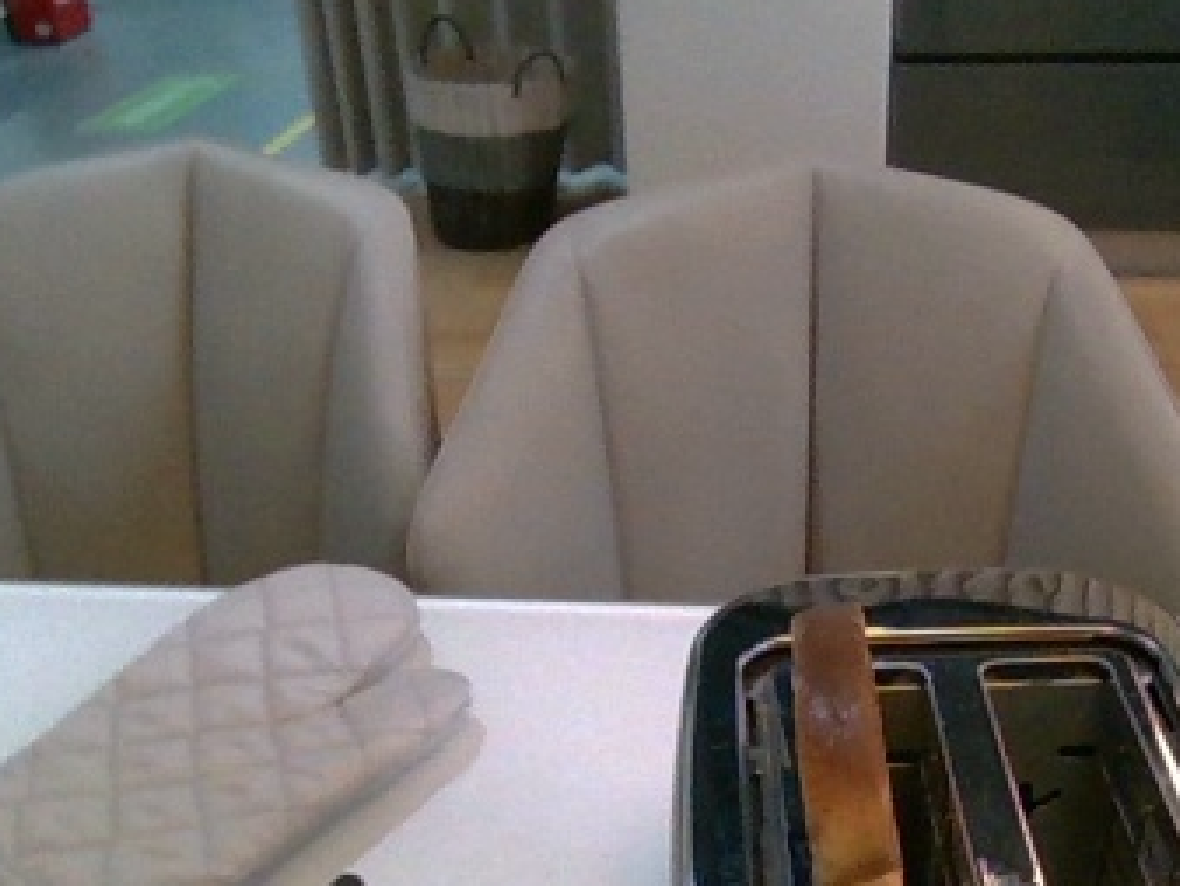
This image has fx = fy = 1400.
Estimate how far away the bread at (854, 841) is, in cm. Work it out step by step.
Real span: about 2.0 cm
Endpoints: (810, 847), (897, 837)
Span in the image = sqrt((897 - 810)^2 + (847 - 837)^2) = 88 px
Depth = focal length * real span / span in the image = 1400 * 2.0 / 88 = 31.8 cm
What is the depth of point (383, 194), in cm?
94.5
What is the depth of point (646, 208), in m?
0.891
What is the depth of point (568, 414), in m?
0.873
